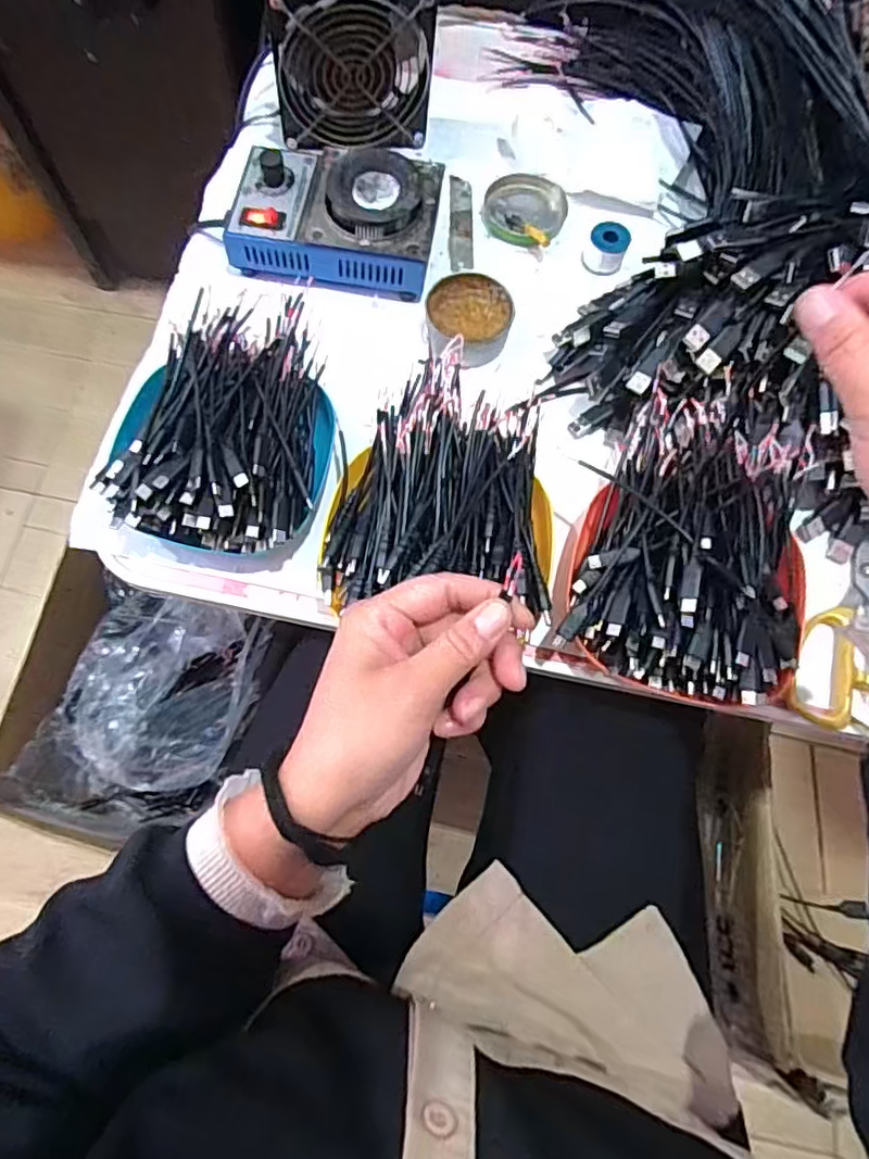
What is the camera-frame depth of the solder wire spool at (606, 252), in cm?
50.7
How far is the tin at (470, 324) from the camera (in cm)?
49.0
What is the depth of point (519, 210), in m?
0.523
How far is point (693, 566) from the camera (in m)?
0.367
